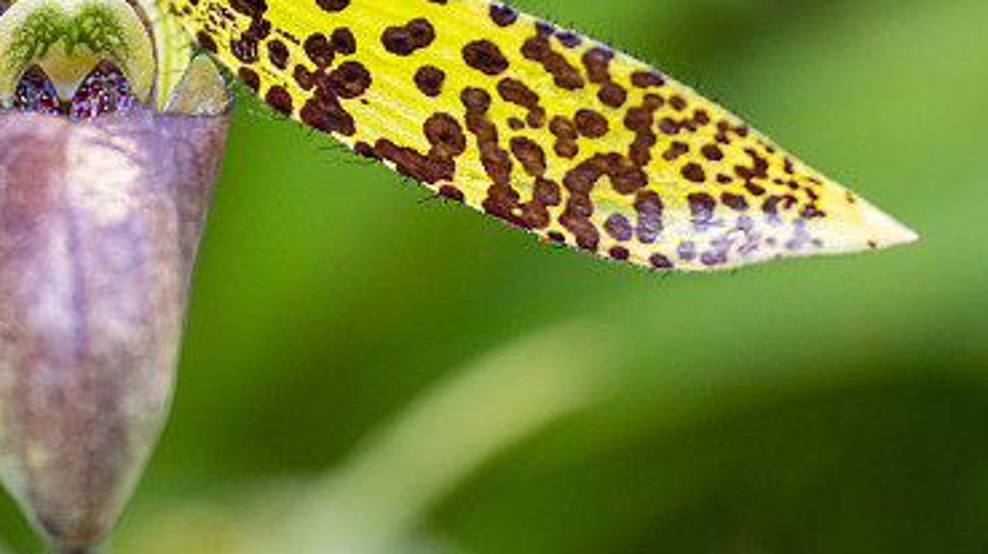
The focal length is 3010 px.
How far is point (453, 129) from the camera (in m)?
0.221
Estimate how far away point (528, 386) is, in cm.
33.3
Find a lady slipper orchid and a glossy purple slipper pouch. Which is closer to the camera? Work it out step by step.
Lady slipper orchid: at (65, 38), depth: about 22.6 cm
Glossy purple slipper pouch: at (65, 279), depth: about 19.8 cm
Compare the depths: 19.8 < 22.6
Answer: glossy purple slipper pouch
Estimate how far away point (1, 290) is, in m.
0.200
